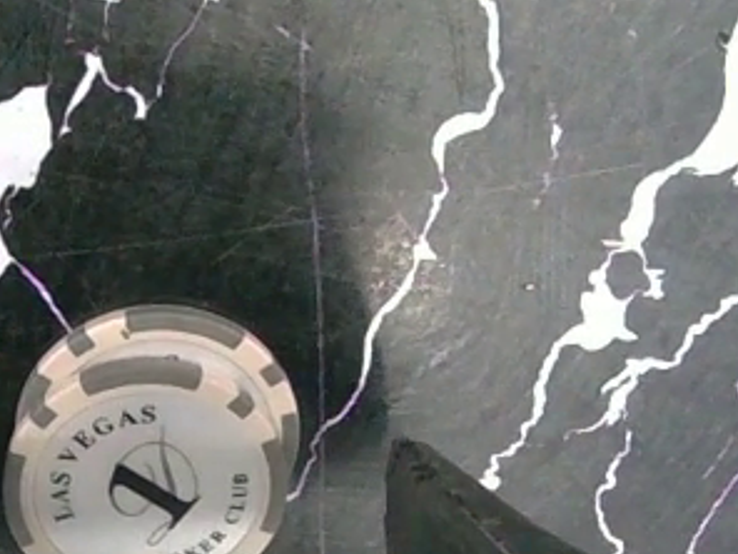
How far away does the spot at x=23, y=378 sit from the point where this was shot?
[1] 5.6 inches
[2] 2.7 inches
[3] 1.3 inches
[1] 5.6 inches
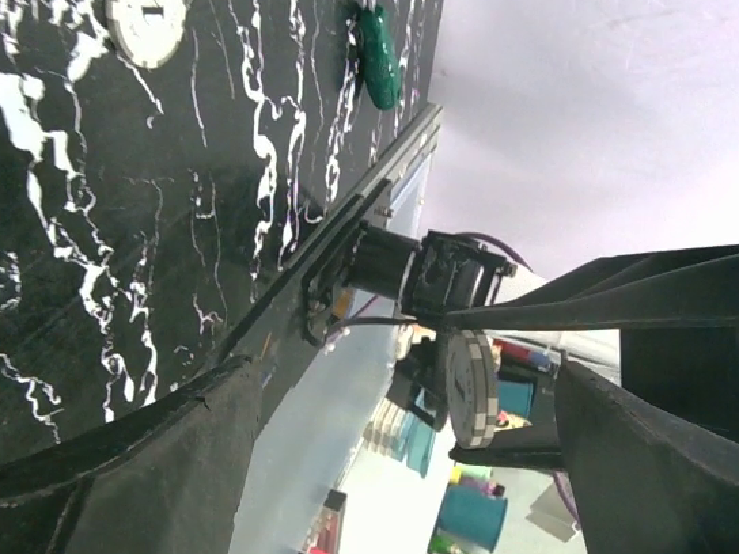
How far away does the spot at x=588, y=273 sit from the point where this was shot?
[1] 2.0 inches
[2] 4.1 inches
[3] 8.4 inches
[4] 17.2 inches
[3] 8.4 inches
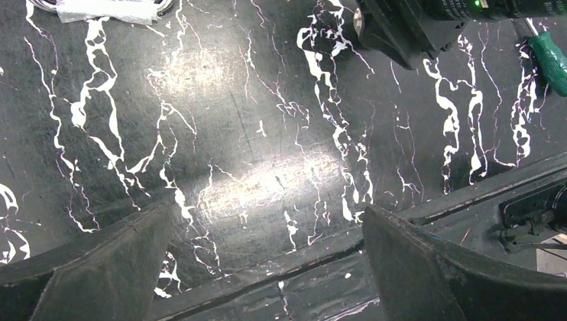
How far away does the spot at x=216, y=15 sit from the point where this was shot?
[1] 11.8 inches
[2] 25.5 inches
[1] 11.8 inches
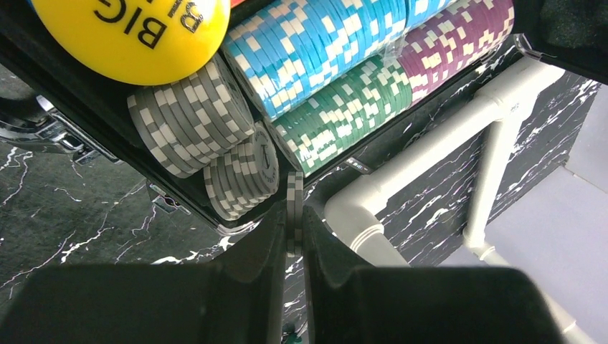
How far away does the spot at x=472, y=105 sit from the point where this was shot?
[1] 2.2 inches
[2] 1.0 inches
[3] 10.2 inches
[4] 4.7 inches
[3] 10.2 inches
